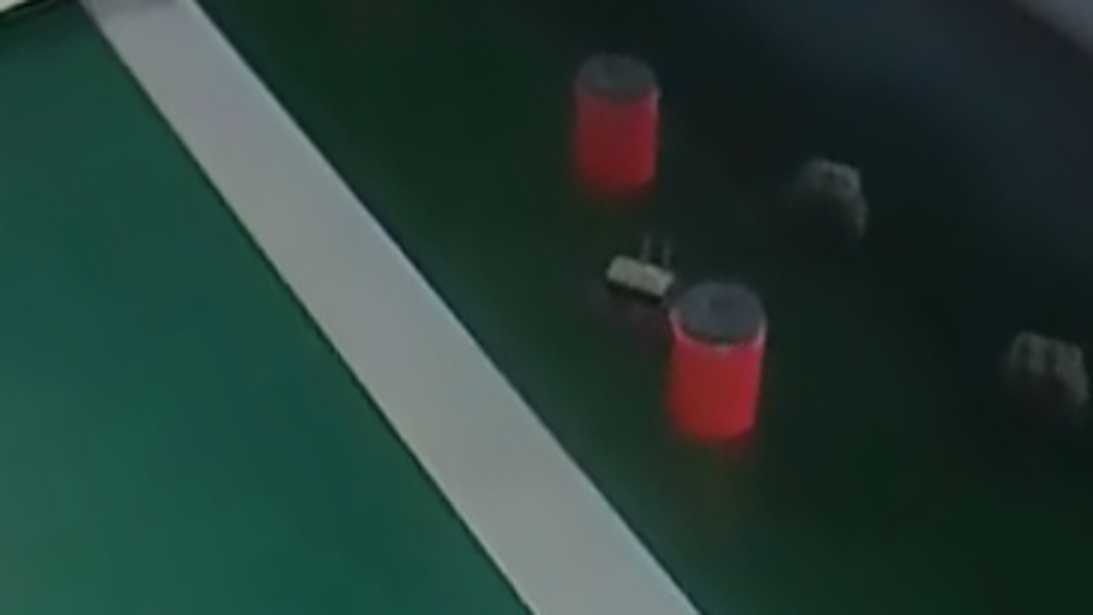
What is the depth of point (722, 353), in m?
0.62
